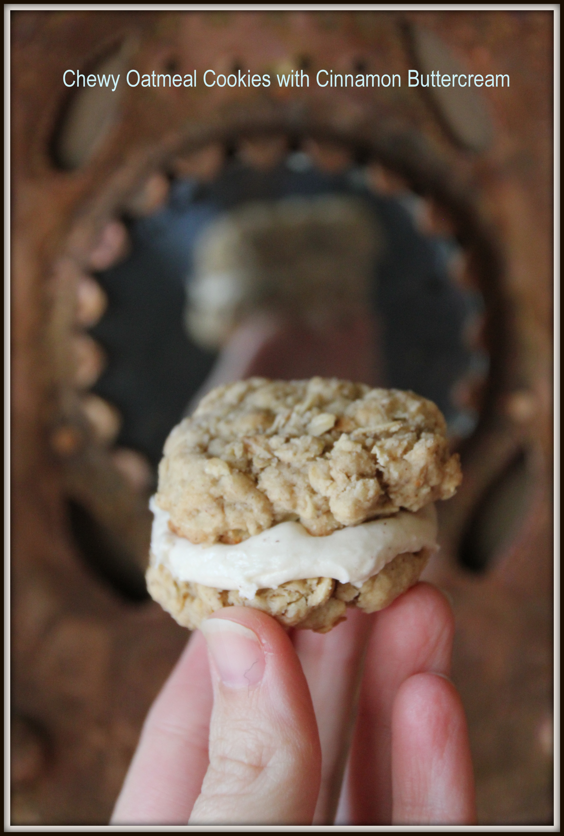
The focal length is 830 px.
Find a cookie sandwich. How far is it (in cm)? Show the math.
Position in the image: (297, 500)
Edge pixels: (151, 548), (454, 455)
Size in the image = √((454 - 151)² + (548 - 455)²) = 317 px
True size ≈ 5.7 cm
Distance = focal length × true size / size in the image = 830 × 5.7 / 317 = 14.9 cm
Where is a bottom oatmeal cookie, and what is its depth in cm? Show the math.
Position in the image: (290, 595)
Edge pixels: (157, 600), (415, 583)
Size in the image = √((415 - 157)² + (600 - 583)²) = 259 px
True size ≈ 4.8 cm
Distance = focal length × true size / size in the image = 830 × 4.8 / 259 = 15.4 cm
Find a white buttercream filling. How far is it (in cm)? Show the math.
Position in the image: (291, 552)
Edge pixels: (159, 562), (434, 542)
Size in the image = √((434 - 159)² + (562 - 542)²) = 276 px
True size ≈ 4.9 cm
Distance = focal length × true size / size in the image = 830 × 4.9 / 276 = 14.7 cm
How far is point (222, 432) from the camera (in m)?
0.16
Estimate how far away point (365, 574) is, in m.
0.15
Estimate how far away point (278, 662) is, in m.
0.15
